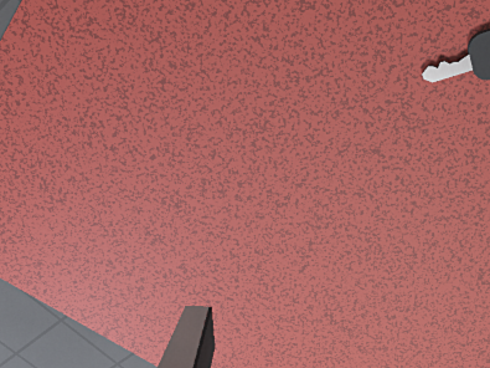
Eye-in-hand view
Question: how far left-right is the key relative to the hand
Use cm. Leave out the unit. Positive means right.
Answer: +5

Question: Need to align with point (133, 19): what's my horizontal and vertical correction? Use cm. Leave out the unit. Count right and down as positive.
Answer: (-8, -4)

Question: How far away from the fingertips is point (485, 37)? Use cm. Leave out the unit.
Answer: 14

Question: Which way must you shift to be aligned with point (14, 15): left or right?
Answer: left

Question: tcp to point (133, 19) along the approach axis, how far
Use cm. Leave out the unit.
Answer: 13

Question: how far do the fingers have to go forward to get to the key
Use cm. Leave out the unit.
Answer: 12

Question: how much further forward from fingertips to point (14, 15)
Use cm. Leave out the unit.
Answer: 13

